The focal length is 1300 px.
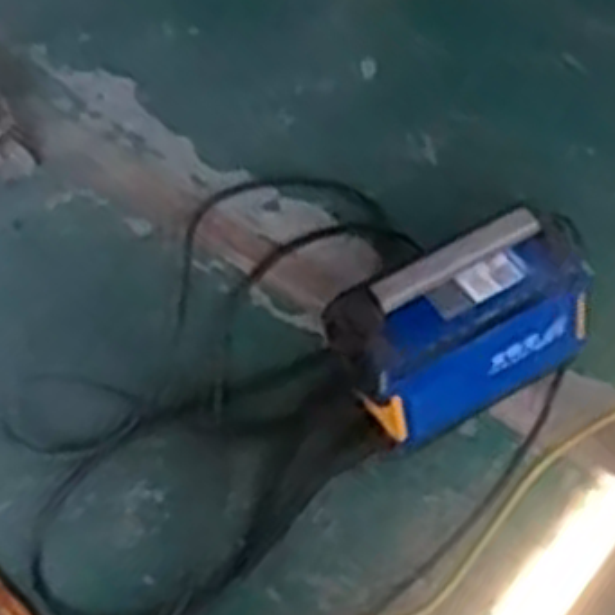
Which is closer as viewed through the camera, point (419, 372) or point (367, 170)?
point (419, 372)

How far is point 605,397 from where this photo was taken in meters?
1.737

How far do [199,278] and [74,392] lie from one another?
0.803 feet

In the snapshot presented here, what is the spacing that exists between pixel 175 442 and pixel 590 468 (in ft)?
1.841

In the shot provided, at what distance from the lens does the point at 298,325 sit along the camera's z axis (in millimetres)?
1867

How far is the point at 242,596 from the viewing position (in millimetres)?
1627

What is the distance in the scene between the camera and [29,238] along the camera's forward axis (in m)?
2.067

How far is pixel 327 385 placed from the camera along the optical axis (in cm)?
180.1

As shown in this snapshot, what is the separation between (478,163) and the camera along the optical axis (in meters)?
2.051

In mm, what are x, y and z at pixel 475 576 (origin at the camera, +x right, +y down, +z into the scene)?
(208, 335, 1599)

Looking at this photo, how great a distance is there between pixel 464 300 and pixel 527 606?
15.14 inches

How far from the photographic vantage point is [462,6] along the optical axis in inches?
88.66

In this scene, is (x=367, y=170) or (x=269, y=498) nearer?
(x=269, y=498)

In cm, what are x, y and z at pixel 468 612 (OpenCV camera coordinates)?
(19.5, 37.2, 156.3)

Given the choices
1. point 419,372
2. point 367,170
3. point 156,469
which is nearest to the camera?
point 419,372

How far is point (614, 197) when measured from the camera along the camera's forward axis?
197.1cm

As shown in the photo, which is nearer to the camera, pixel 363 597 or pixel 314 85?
pixel 363 597

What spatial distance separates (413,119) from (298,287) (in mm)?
390

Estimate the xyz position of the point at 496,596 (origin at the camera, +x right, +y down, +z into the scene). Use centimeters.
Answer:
(23.1, 35.4, 156.6)

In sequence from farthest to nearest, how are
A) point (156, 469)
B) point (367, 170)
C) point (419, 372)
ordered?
point (367, 170) > point (156, 469) > point (419, 372)

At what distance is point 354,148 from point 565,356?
54.2cm

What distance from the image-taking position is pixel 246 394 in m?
1.826

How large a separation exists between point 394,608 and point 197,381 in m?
0.451
